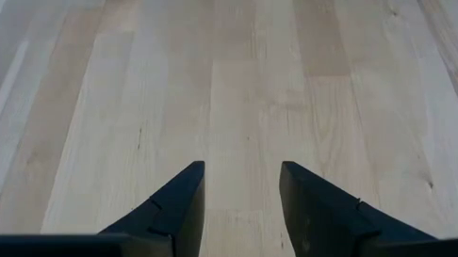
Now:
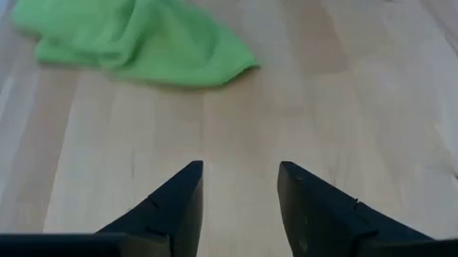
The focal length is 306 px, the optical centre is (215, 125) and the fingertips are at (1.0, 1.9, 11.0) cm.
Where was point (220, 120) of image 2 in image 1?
[225, 110]
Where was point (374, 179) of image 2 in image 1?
[360, 179]
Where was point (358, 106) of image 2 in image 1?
[353, 110]
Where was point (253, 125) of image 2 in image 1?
[255, 118]
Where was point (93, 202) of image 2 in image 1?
[97, 186]
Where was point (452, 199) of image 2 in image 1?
[424, 204]
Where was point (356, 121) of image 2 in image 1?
[350, 124]
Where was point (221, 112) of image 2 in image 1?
[226, 103]
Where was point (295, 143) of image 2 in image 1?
[292, 139]
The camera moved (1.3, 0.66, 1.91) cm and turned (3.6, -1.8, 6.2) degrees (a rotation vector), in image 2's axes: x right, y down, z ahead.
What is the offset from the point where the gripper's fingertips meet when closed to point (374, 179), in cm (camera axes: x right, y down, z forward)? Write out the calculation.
Same point in image 1: (360, 179)
Lens distortion: small
With the camera's turn undone = (360, 179) rotated by (-3.6, 1.8, -6.2) degrees = (380, 183)
Parallax in x = 380 - 374 = 6 px, too small to triangulate
Depth by eye ≈ 22.9 cm
Right of the camera = (x - centre x) · depth / focal length = (374 - 215) · 22.9 / 306 = 11.9 cm
Down from the camera = (y - centre y) · depth / focal length = (179 - 125) · 22.9 / 306 = 4.0 cm
From the fingertips = (right, down, depth) - fingertips = (11.9, 4.0, 22.9) - (1.0, 1.9, 11.0) = (10.9, 2.1, 11.9) cm
Would closing now pinch that exact spot? no
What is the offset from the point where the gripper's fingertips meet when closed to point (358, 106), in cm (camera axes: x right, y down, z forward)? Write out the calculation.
Same point in image 1: (353, 110)
Lens distortion: small
With the camera's turn undone = (353, 110) rotated by (-3.6, 1.8, -6.2) degrees = (363, 114)
Parallax in y = 114 - 106 = 8 px, too small to triangulate
Depth by eye ≈ 26.4 cm
Right of the camera = (x - centre x) · depth / focal length = (358 - 215) · 26.4 / 306 = 12.3 cm
Down from the camera = (y - centre y) · depth / focal length = (106 - 125) · 26.4 / 306 = -1.6 cm
From the fingertips = (right, down, depth) - fingertips = (12.3, -1.6, 26.4) - (1.0, 1.9, 11.0) = (11.3, -3.5, 15.4) cm
Would closing now pinch that exact spot? no
